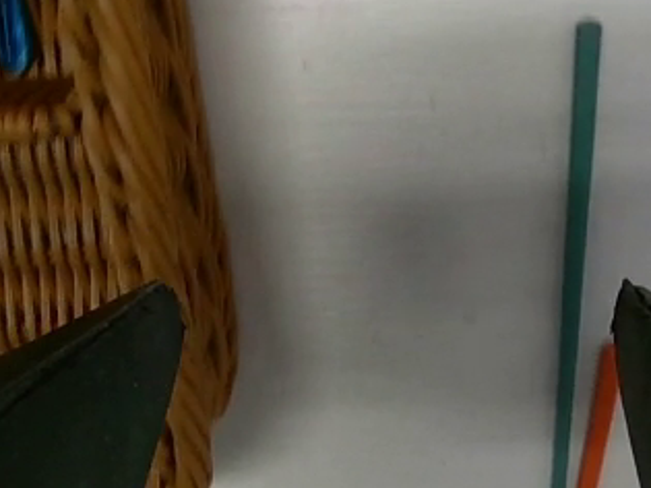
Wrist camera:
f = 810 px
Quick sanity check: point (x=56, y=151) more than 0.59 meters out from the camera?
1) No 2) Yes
1)
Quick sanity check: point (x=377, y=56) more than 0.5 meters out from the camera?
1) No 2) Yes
1)
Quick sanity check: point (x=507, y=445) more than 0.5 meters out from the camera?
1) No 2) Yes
1)
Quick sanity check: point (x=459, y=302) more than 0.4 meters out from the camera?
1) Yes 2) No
2)
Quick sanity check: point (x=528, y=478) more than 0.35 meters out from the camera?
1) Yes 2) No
2)
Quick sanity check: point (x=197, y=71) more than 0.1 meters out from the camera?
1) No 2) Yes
2)
